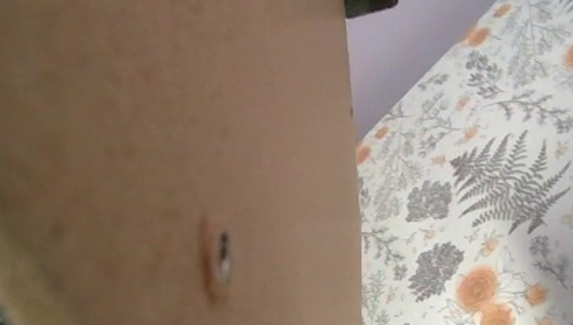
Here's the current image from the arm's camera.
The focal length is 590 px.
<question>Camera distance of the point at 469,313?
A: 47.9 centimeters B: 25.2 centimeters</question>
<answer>A</answer>
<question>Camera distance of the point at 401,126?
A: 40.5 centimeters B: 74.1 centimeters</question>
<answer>B</answer>
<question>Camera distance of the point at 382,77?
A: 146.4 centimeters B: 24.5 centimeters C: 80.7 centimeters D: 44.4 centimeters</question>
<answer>C</answer>
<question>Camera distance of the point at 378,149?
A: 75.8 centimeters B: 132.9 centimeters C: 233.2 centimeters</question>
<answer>A</answer>
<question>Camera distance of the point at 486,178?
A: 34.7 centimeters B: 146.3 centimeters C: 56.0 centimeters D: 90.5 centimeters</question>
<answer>C</answer>
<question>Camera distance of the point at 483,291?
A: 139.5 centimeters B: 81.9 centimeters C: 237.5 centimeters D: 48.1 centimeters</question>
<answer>D</answer>
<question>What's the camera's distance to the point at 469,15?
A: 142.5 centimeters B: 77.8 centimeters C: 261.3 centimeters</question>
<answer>B</answer>
